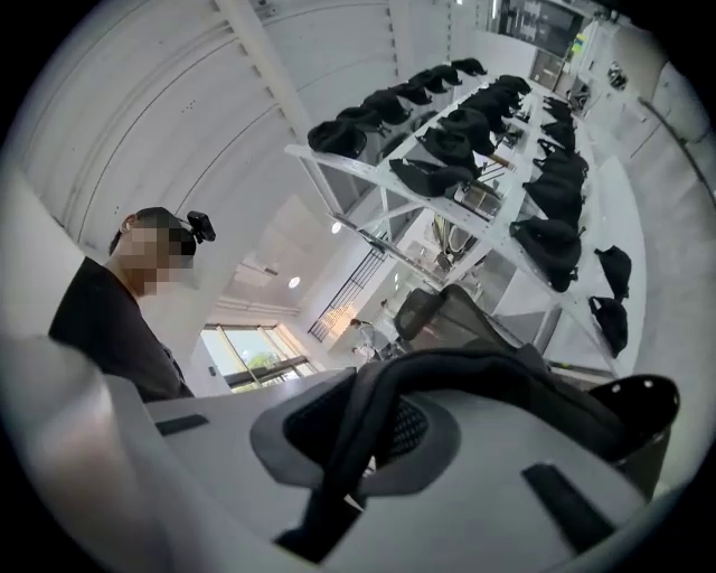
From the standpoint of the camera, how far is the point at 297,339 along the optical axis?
6154 millimetres

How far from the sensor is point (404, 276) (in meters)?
6.921

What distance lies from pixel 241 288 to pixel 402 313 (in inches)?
217.18

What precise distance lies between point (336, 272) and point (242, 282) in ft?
12.539

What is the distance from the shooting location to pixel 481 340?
718mm

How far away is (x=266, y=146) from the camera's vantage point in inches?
48.03

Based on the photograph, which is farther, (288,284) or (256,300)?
(288,284)

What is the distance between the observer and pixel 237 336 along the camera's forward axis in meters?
4.336

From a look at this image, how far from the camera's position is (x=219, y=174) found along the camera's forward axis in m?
1.054

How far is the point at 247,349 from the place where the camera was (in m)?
4.194

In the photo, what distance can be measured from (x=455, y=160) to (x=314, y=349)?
22.712ft

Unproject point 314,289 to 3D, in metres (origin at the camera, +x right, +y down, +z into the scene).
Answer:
(-2.049, 0.124, 7.461)

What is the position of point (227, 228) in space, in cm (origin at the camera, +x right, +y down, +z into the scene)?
(-136.6, -59.6, 142.1)

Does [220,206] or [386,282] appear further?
[386,282]

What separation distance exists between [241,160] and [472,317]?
2145 mm

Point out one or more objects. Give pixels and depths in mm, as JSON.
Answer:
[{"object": "chair", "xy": [448, 320], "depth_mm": 847}]

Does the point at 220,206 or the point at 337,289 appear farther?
the point at 337,289

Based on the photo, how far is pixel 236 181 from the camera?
1225 mm
